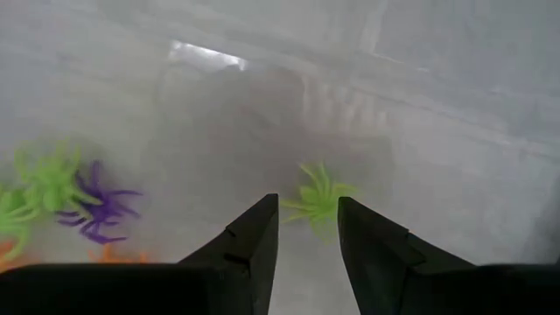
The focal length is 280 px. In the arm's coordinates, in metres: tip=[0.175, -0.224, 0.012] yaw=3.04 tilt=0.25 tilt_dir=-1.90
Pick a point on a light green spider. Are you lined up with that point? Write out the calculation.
Light green spider: at (317, 198)
Spot straight below the gripper: (310, 203)
Error right in the image ≈ 0.003 m
Error up in the image ≈ 0.002 m
Image right, in the arm's axes = (cos(yaw), sin(yaw)) = (cos(3.04), sin(3.04)) = (-0.995, 0.101)
Image up, in the arm's axes = (-sin(yaw), cos(yaw)) = (-0.101, -0.995)
Move = error right × image right + error up × image up = 0.003 × (-0.995, 0.101) + 0.002 × (-0.101, -0.995) = (-0.003, -0.002) m
Goal = tip + move = (0.175, -0.224) + (-0.003, -0.002) = (0.172, -0.226) m
Length of the move = √((-0.003)² + (-0.002)²) = 0.004 m
Lined up (within 0.02 m)? 0.004 < 0.02, so yes
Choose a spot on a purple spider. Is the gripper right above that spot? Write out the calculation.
Purple spider: at (99, 208)
Spot straight below the gripper: (310, 203)
Error right in the image ≈ -0.081 m
Error up in the image ≈ 0.000 m
Image right, in the arm's axes = (cos(yaw), sin(yaw)) = (cos(3.04), sin(3.04)) = (-0.995, 0.101)
Image up, in the arm's axes = (-sin(yaw), cos(yaw)) = (-0.101, -0.995)
Move = error right × image right + error up × image up = -0.081 × (-0.995, 0.101) + 0.000 × (-0.101, -0.995) = (0.081, -0.008) m
Goal = tip + move = (0.175, -0.224) + (0.081, -0.008) = (0.256, -0.232) m
Length of the move = √(0.081² + (-0.008)²) = 0.081 m
Lined up (within 0.02 m)? 0.081 ≥ 0.02, so no
